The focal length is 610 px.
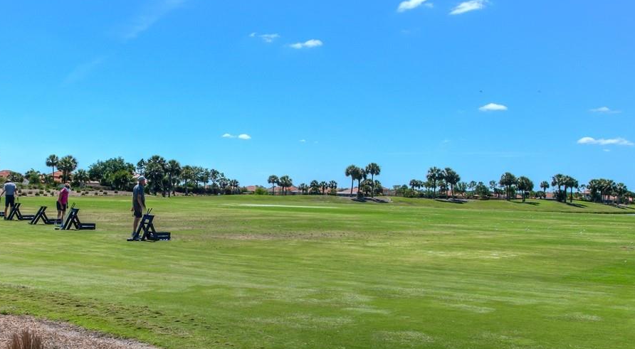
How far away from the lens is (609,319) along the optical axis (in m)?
11.4

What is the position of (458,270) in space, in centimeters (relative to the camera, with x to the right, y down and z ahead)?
(443, 310, 2026)

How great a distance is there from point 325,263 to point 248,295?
796cm

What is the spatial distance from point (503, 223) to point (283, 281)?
4171 cm

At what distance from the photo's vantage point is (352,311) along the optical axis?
437 inches

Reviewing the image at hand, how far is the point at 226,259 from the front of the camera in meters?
19.9

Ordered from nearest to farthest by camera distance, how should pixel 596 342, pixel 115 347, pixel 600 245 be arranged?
pixel 115 347
pixel 596 342
pixel 600 245

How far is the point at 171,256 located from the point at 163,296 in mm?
7961

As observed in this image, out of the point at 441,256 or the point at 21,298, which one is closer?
the point at 21,298

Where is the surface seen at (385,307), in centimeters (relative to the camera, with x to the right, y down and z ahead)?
(123, 250, 1164)

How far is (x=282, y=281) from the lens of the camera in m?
14.7

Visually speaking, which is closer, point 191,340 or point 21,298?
point 191,340

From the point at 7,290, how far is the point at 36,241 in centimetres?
1156

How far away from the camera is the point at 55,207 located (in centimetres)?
5403

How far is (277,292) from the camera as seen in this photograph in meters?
12.9

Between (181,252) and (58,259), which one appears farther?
(181,252)

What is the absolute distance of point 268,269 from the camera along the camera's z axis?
17466mm

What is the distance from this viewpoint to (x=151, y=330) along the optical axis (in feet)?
29.8

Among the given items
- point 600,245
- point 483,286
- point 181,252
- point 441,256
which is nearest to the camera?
point 483,286

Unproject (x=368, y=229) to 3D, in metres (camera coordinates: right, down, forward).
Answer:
(3.06, 3.47, 39.00)

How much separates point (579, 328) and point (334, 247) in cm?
1630

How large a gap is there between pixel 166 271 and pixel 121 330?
21.8 feet

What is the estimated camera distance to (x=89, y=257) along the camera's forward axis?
17956 millimetres
